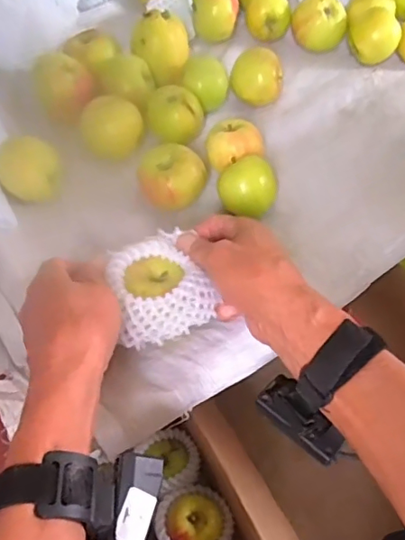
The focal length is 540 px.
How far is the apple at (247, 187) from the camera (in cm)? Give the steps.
Opposite edges: (249, 154), (249, 217)
Actual size ≈ 6.3 cm
Size in pixels = 217 - 154 = 63 px
Distance from the camera = focal length · actual size / size in pixels = 540 · 6.3 / 63 = 54.0 cm
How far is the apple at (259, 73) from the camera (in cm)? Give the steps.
Opposite edges: (257, 46), (258, 107)
Actual size ≈ 7.1 cm
Size in pixels = √((258 - 257)² + (107 - 46)²) = 61 px
Distance from the camera = focal length · actual size / size in pixels = 540 · 7.1 / 61 = 62.9 cm
